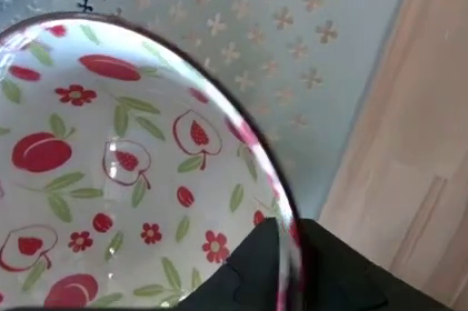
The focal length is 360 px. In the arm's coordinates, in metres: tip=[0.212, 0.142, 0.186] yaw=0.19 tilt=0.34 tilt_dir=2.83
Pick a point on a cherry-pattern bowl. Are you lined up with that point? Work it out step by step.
Cherry-pattern bowl: pixel (118, 183)
Spot straight below the gripper: (310, 210)
Error right in the image ~ -0.075 m
Error up in the image ~ 0.009 m
Image right, in the arm's axes = (cos(yaw), sin(yaw)) = (cos(0.19), sin(0.19)) = (0.982, 0.189)
Image up, in the arm's axes = (-sin(yaw), cos(yaw)) = (-0.189, 0.982)
Move = error right * image right + error up * image up = -0.075 * (0.982, 0.189) + 0.009 * (-0.189, 0.982) = (-0.075, -0.005) m
Goal = tip + move = (0.212, 0.142) + (-0.075, -0.005) = (0.137, 0.137) m
Length of the move = sqrt((-0.075)**2 + (-0.005)**2) = 0.075 m
Lined up (within 0.02 m)? 0.075 >= 0.02, so no
